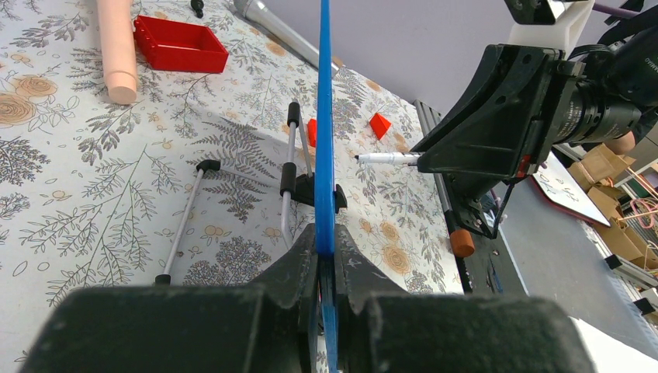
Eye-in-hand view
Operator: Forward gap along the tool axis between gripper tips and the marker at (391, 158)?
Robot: 108mm
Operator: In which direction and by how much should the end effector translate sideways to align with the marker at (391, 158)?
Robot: 50mm to the right
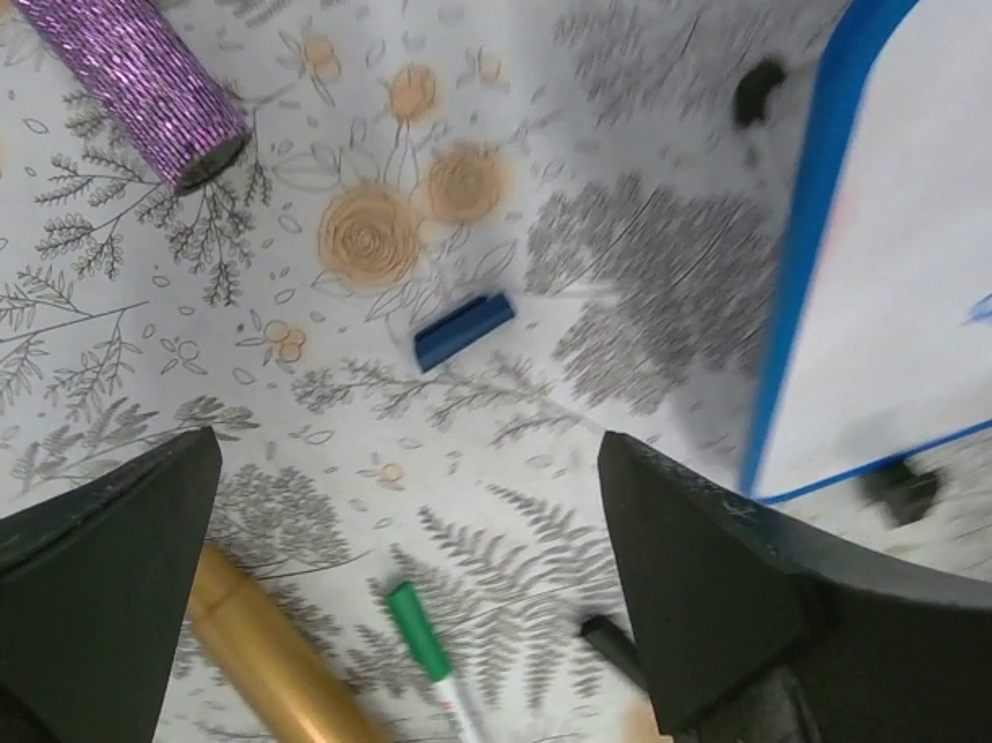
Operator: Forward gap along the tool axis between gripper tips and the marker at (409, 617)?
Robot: 18mm
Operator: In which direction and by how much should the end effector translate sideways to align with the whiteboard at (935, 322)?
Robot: 128mm to the right
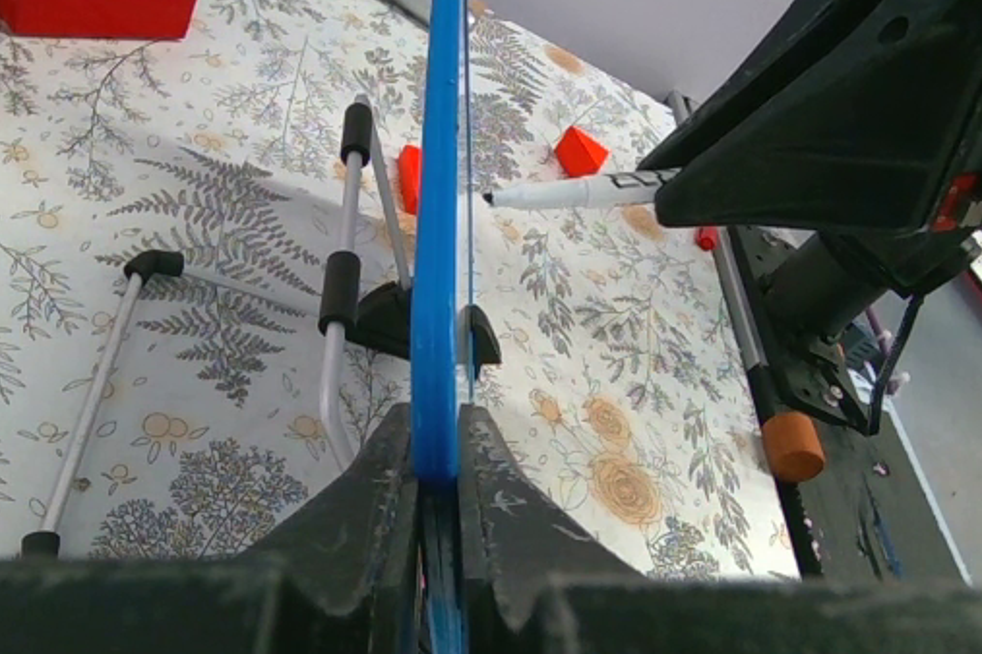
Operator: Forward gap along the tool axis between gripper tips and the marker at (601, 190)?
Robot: 112mm
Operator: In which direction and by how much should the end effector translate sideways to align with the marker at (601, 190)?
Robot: 48mm to the right
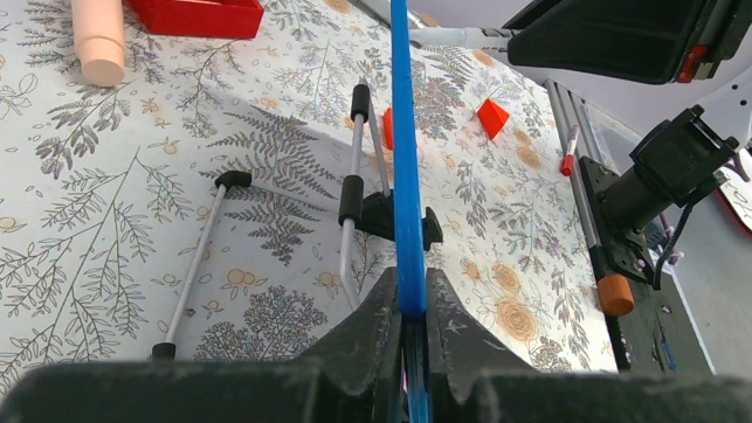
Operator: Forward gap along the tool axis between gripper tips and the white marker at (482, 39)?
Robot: 143mm
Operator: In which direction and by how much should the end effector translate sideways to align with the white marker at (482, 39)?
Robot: 32mm to the right
